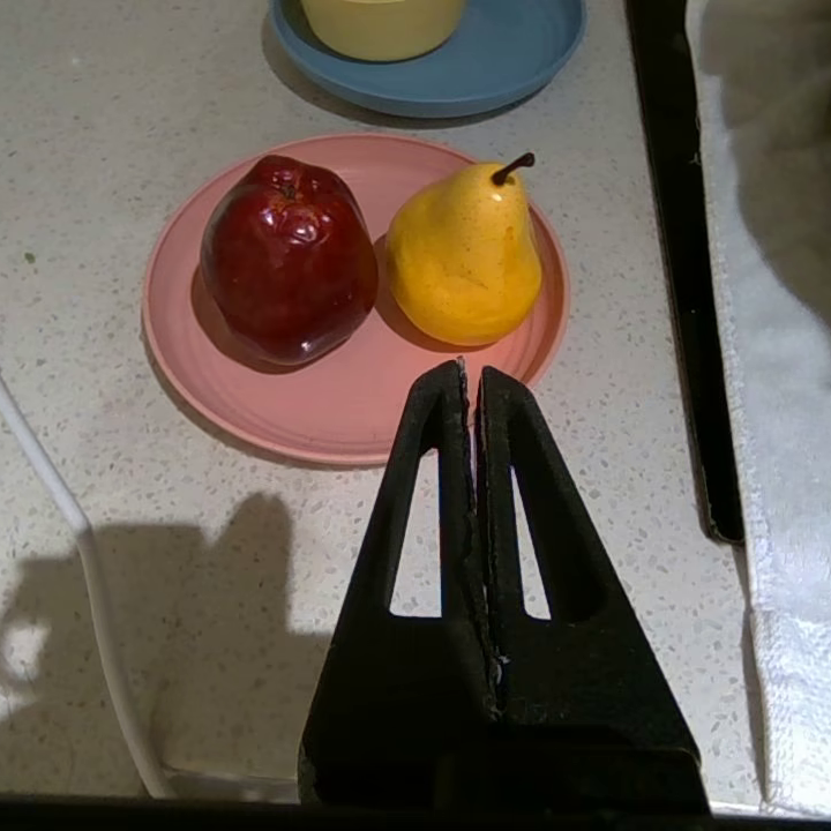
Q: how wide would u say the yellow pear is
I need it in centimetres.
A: Approximately 6.2 centimeters
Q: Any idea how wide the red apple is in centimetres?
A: Approximately 6.8 centimeters
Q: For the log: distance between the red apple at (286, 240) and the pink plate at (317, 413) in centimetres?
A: Approximately 8.5 centimeters
